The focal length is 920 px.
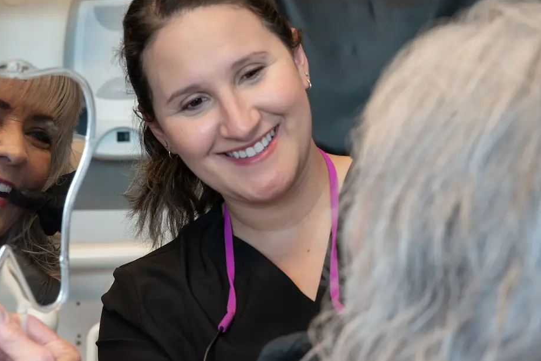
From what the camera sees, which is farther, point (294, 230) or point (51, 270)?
point (294, 230)

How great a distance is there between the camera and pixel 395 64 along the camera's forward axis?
2.33 ft

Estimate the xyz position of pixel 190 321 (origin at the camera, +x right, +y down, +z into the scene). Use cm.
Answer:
(-10, 18, 118)

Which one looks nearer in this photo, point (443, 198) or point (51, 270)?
point (443, 198)

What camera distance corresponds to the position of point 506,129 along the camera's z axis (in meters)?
0.60

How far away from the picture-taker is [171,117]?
119cm

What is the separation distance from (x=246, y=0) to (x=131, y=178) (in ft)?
2.08

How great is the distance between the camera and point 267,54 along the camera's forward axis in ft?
3.88

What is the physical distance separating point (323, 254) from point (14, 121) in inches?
20.3

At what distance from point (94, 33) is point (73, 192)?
103cm

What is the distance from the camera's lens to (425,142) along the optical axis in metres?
0.62

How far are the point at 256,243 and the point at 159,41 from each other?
299 millimetres

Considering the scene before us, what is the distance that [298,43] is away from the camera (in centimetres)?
132

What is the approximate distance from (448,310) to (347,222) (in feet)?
0.35

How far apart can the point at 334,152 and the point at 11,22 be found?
2.41ft

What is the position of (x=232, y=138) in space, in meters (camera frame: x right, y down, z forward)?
(-0.05, -0.05, 1.16)

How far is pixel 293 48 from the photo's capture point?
1.28 metres

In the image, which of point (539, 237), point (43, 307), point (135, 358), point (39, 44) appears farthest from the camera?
point (39, 44)

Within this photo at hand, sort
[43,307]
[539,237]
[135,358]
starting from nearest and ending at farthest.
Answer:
[539,237] < [43,307] < [135,358]

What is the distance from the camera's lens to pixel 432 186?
611mm

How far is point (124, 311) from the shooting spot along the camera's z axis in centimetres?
118

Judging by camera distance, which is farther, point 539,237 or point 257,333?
point 257,333

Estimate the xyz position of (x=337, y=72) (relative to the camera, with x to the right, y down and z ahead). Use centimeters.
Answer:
(13, -21, 181)
